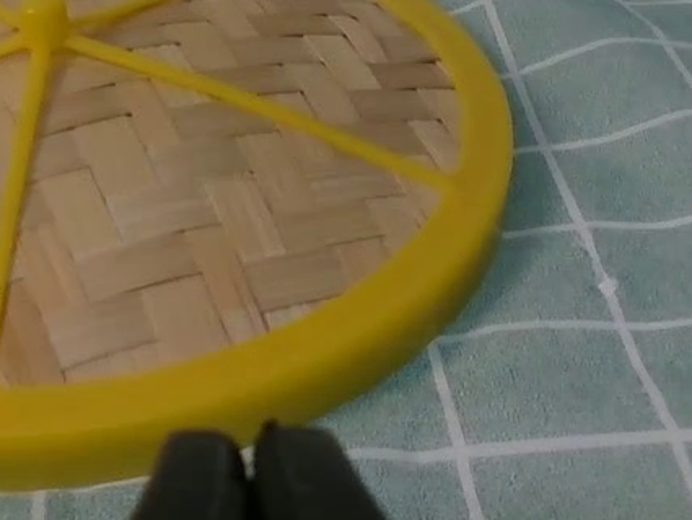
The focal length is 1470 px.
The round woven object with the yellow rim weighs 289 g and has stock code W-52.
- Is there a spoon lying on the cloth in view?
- No, there isn't.
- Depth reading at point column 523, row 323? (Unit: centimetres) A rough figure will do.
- ~37 centimeters
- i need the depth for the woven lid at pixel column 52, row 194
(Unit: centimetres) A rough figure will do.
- ~36 centimeters
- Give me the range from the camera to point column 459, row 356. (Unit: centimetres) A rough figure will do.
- ~36 centimeters
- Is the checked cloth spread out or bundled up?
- The cloth is spread out over the surface.
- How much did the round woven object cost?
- Can't tell from the photo.
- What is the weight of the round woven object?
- The round woven object weighs 289 g.
